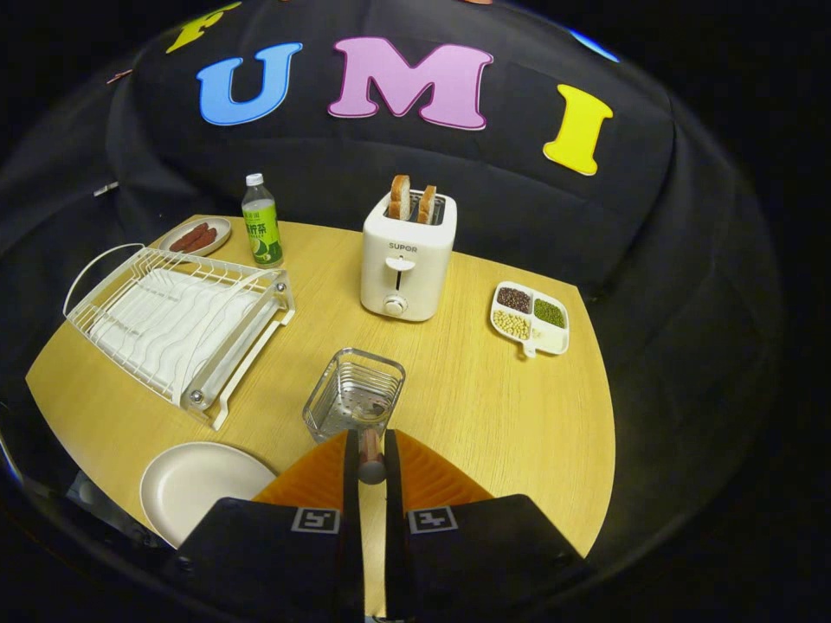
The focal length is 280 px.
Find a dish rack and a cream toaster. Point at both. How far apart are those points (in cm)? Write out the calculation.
Dish rack: pixel (184, 312), depth ≈ 39.6 cm
Cream toaster: pixel (408, 245), depth ≈ 32.9 cm
Offset in the image plane ≈ 36.7 cm
Depth offset = 39.6 − 32.9 = 6.7 cm
Total distance = √(offset in the image plane² + depth offset²) = √(36.7² + 6.7²) = 37.3 cm
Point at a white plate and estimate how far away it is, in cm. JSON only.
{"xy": [200, 472], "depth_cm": 22.8}
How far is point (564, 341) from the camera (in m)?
0.39
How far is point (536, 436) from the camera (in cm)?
28.6
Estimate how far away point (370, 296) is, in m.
0.41
